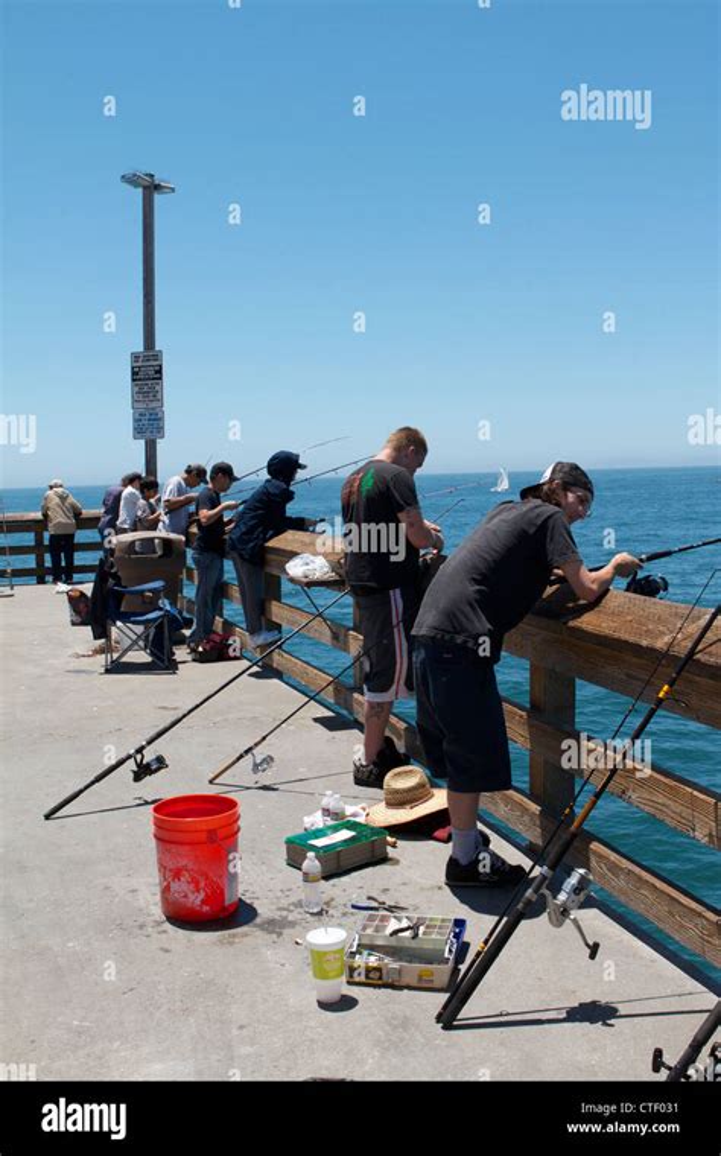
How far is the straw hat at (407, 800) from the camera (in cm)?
507.4
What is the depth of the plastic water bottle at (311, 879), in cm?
418.4
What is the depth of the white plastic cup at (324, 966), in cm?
349.6
